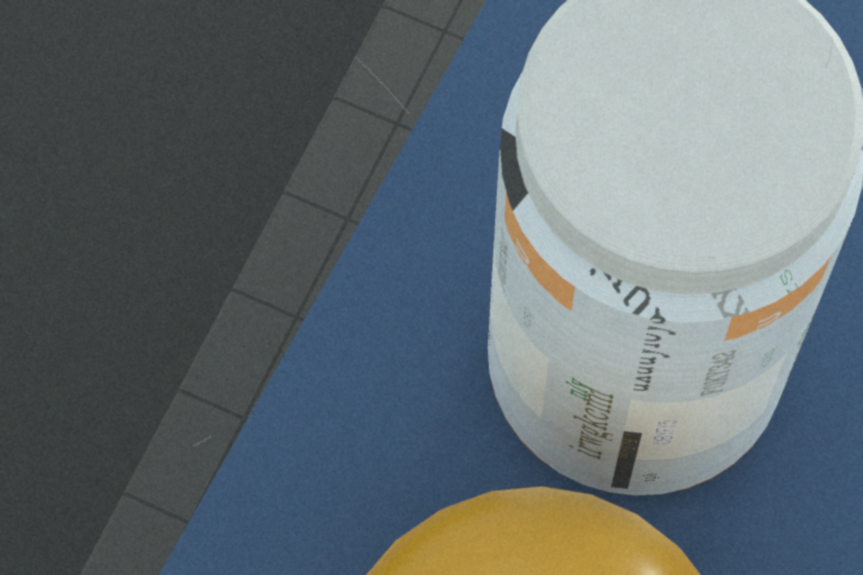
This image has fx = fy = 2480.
[request] What depth would a depth sensor at the camera report for the spot at x=716, y=290? Roughly is fine.
[reply] 17 inches
[request] What depth does the camera see the jar at x=666, y=230 at? Roughly is fine.
[reply] 17 inches
[request] Would you say the spot at x=375, y=496 lies more than 32 inches from where the camera is? Answer yes or no.
[reply] No
[request] Depth-wise, the spot at x=45, y=317 or the spot at x=806, y=502: which comes first?
[reply] The spot at x=806, y=502
[request] Along the viewing direction, how far away is the spot at x=807, y=338? Roughly is fine.
[reply] 22 inches
[request] depth from camera for the spot at x=394, y=505
Roughly is fine.
[reply] 22 inches
